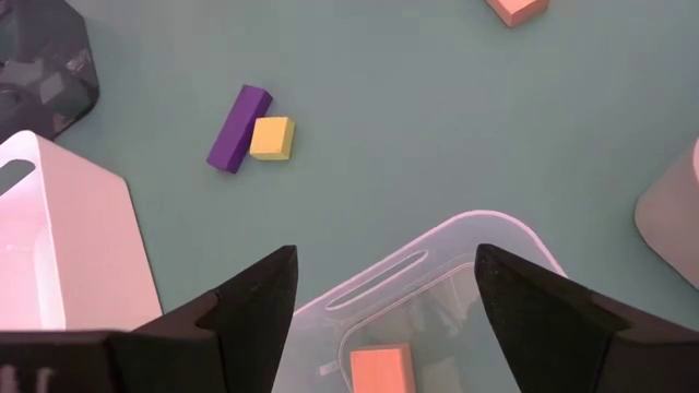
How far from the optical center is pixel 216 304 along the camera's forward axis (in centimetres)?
6.8

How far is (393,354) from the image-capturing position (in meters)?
0.19

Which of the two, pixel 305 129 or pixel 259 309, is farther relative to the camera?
pixel 305 129

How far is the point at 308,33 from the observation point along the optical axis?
322 mm

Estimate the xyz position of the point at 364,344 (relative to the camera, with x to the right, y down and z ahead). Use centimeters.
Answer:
(0.9, 9.5, 23.1)

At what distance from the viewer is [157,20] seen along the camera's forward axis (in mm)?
406

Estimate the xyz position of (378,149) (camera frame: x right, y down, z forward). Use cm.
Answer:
(2.1, -3.7, 26.6)

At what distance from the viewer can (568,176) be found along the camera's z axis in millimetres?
218

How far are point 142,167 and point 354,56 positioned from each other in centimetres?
23.1

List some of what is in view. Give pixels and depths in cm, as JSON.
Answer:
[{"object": "yellow cube", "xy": [271, 139], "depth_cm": 28.3}, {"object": "salmon-orange block", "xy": [382, 372], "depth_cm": 19.0}, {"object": "purple bar", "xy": [238, 130], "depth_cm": 29.6}]

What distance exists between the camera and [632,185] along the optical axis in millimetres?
206

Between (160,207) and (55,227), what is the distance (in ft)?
0.31

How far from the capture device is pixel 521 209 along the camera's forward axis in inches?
8.74

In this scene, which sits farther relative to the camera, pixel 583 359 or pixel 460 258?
pixel 460 258

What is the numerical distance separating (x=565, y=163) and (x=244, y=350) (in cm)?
22.4

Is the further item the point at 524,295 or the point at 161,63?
the point at 161,63

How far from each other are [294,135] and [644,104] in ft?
0.79

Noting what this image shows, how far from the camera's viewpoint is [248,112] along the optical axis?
0.30 m
